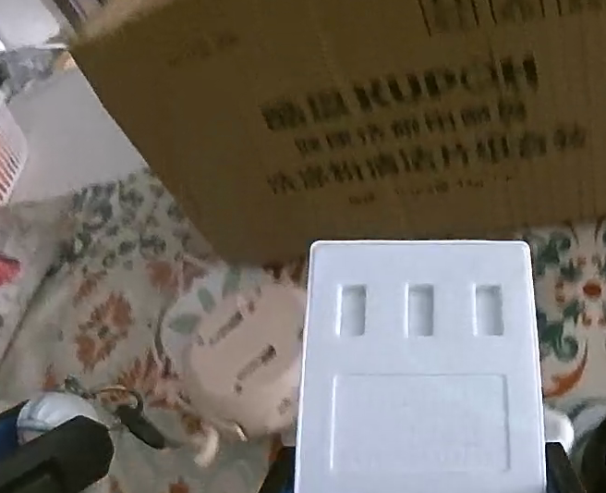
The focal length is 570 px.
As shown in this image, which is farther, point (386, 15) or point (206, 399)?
point (206, 399)

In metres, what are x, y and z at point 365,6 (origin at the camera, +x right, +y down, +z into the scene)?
(0.017, -0.077, 0.170)

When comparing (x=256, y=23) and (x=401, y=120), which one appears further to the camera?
(x=401, y=120)

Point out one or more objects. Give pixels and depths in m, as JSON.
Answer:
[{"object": "white USB hub", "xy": [419, 426], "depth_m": 0.098}]

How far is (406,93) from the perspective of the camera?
19.5 centimetres

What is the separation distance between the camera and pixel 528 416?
3.75 inches

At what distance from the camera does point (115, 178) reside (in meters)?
0.449

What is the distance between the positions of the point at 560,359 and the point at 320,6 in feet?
0.513

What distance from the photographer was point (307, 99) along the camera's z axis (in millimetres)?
206

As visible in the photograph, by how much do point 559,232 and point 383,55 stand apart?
11.8 centimetres

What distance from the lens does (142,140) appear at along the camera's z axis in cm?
23.7

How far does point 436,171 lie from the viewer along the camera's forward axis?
0.223 metres

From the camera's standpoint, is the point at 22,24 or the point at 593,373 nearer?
the point at 593,373

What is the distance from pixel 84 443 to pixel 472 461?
10.4cm

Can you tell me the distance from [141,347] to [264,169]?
13.4cm

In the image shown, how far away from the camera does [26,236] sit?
0.388 m

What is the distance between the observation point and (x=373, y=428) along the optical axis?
10.0 centimetres

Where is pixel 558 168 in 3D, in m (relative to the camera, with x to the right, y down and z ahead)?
(0.099, -0.033, 0.207)
